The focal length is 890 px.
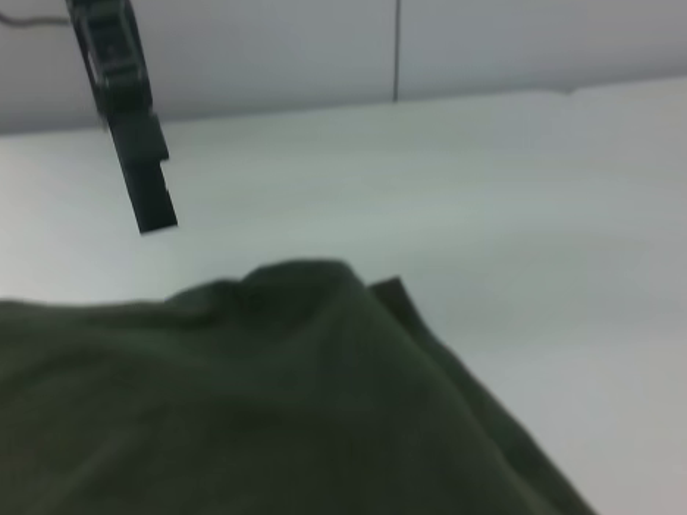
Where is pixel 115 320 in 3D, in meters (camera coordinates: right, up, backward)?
(-0.118, -0.033, -0.457)

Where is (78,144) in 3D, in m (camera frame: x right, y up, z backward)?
(-0.217, 0.093, -0.723)

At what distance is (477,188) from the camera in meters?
0.637

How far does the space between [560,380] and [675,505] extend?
0.286 ft

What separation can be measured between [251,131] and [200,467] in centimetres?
43.4

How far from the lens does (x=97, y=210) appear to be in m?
0.606

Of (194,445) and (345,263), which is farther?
(345,263)

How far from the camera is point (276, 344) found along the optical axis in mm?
441

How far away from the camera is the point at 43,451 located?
37.7 cm

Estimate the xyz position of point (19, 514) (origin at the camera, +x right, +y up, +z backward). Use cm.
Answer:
(-12.5, -9.9, -34.7)

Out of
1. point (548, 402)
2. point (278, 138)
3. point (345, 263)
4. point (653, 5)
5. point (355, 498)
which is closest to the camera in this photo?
point (355, 498)

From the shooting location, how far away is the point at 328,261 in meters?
0.511

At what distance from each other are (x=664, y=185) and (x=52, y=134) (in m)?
0.487

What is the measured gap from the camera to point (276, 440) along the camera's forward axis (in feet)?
1.241

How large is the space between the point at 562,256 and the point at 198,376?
241 mm

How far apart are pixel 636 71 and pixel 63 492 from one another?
2.385 ft

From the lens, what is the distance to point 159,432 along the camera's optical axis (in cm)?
38.4

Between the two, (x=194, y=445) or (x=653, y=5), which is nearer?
(x=194, y=445)

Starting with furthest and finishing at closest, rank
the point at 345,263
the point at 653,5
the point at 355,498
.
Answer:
the point at 653,5
the point at 345,263
the point at 355,498

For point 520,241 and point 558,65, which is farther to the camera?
point 558,65

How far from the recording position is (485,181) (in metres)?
0.651

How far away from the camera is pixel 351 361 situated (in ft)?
1.413

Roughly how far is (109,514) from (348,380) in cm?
12.7
